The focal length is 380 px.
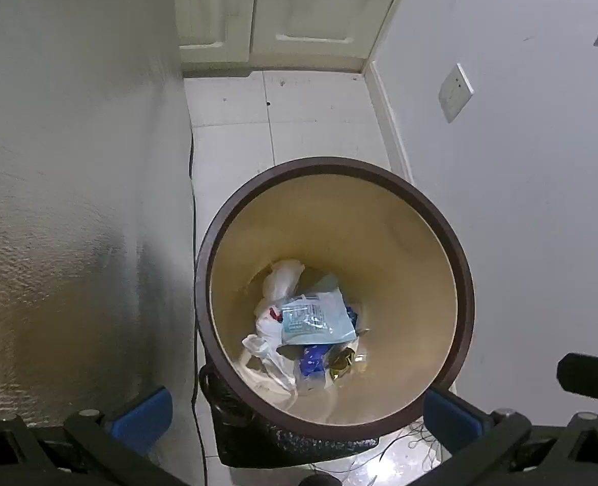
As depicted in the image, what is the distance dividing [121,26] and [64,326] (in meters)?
0.320

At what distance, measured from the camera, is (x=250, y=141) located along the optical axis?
94.9 cm

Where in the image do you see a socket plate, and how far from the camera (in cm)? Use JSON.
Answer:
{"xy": [456, 93], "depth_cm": 67.7}

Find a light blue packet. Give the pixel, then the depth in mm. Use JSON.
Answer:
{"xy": [316, 319], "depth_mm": 483}

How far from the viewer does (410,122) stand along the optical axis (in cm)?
87.6

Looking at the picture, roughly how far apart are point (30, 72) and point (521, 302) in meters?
0.676

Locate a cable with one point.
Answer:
(192, 154)

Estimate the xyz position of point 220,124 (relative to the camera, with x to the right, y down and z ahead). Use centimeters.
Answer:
(-20.4, -31.6, 95.5)

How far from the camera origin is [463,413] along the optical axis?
3.92 inches

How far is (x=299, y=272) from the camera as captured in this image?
530mm

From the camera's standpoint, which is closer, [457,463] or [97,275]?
[457,463]

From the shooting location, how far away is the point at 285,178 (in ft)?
1.110

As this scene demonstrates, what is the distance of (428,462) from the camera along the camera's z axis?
0.741m

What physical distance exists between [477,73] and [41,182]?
0.697 meters

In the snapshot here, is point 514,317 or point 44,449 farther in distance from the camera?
point 514,317

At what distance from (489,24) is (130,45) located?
0.581 meters

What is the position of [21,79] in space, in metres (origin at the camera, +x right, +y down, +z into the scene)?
(-0.149, -0.097, 0.153)

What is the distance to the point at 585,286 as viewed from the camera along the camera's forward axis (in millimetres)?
412

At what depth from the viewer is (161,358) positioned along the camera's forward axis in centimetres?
44.4

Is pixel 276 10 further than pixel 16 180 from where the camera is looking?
Yes
